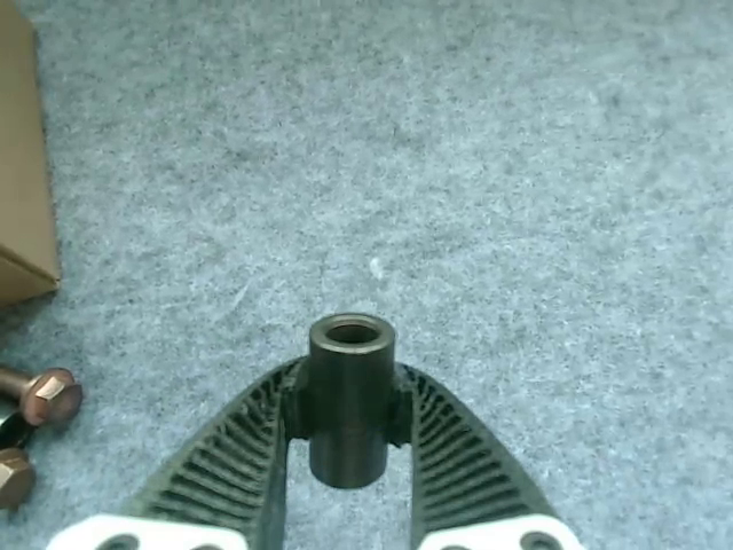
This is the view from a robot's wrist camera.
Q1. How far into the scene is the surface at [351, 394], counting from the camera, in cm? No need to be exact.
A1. About 11 centimetres.

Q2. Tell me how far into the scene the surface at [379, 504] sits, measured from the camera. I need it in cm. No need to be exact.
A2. Depth: 17 centimetres.

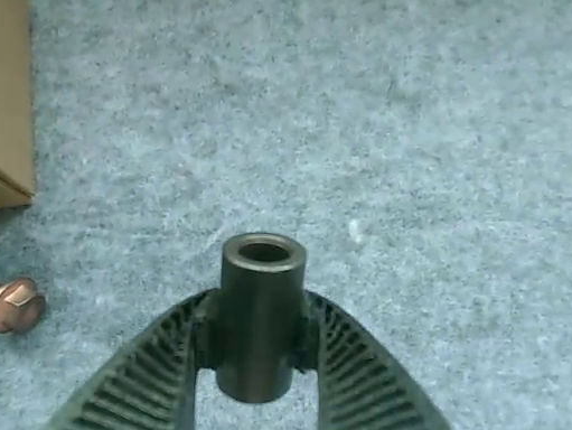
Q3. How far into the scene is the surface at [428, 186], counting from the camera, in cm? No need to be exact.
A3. About 20 centimetres.

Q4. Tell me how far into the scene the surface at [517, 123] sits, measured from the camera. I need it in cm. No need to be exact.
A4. Depth: 21 centimetres.

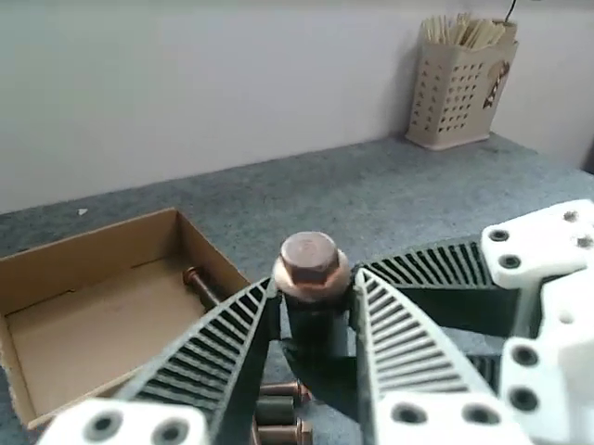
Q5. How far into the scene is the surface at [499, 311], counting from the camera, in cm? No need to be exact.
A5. About 12 centimetres.

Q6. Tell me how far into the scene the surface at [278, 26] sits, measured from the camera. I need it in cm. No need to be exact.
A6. Depth: 50 centimetres.

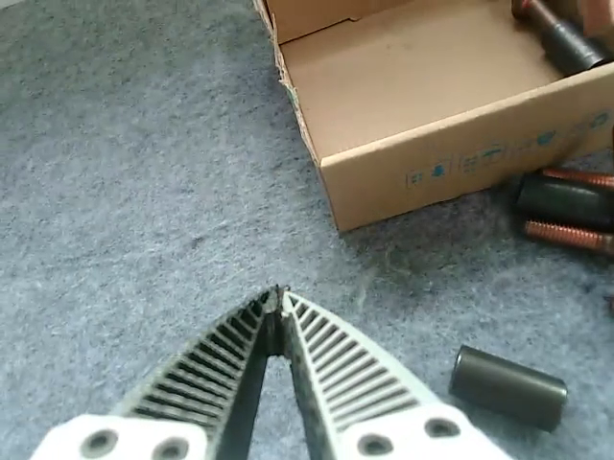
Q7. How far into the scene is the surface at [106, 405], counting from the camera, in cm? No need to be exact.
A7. About 19 centimetres.

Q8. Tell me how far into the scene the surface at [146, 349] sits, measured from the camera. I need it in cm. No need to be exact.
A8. Depth: 20 centimetres.

